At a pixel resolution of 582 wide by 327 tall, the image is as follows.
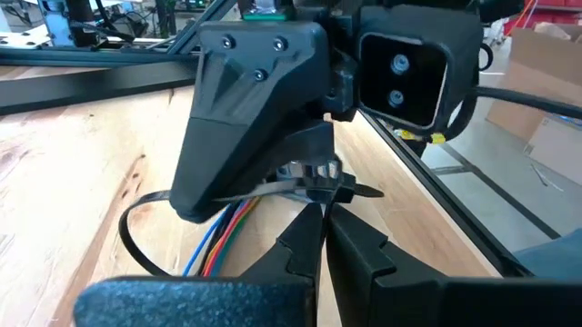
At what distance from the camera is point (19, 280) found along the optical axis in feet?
0.485

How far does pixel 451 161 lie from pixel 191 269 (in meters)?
2.289

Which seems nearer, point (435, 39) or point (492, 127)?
point (435, 39)

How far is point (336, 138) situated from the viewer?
0.298 meters

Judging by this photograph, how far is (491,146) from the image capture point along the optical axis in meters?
2.340

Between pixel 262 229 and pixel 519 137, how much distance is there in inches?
113.56

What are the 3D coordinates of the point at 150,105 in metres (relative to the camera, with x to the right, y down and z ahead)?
(-0.157, -0.067, 0.323)

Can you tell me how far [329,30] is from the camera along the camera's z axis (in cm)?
13.5

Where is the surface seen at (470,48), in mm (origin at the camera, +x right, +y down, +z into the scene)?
(78, -52, 128)

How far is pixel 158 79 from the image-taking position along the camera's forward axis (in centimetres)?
36.3

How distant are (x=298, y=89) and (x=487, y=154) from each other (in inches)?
101.14

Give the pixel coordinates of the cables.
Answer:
(218, 244)

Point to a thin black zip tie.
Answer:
[125, 230]

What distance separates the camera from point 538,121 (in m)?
2.244

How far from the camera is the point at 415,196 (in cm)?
23.0

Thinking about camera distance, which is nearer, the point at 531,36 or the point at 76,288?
the point at 76,288

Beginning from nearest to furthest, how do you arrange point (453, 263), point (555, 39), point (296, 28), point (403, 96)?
point (296, 28)
point (403, 96)
point (453, 263)
point (555, 39)

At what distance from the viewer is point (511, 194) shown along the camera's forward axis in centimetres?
183.0

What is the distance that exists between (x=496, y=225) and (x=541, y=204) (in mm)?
448
